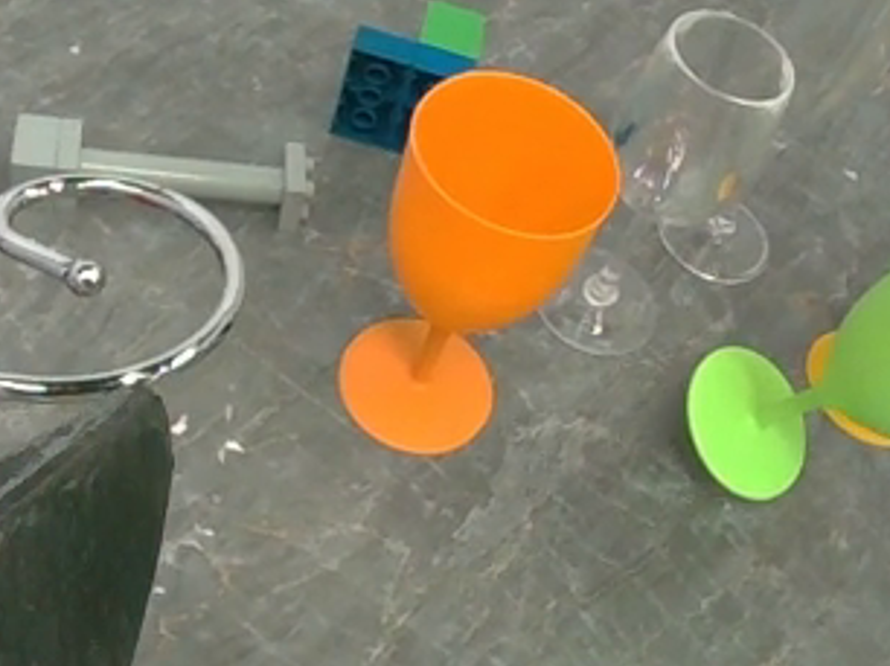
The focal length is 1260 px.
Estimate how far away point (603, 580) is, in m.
0.56
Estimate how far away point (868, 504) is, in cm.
64.0
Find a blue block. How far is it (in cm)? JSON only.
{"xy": [394, 62], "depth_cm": 63.8}
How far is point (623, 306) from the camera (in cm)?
67.0
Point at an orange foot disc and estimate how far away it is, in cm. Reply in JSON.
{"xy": [420, 411], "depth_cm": 58.7}
